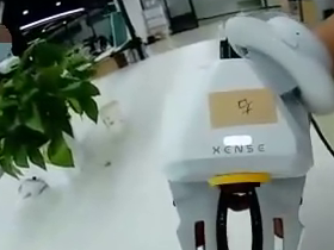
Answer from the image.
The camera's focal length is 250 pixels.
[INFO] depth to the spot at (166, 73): 113.7 centimeters
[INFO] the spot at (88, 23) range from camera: 537.2 centimeters
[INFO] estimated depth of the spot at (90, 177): 58.5 centimeters
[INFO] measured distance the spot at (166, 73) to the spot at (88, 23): 513.2 centimeters
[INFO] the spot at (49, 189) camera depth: 63.0 centimeters
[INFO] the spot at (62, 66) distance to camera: 51.5 centimeters
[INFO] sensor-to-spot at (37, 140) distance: 49.5 centimeters
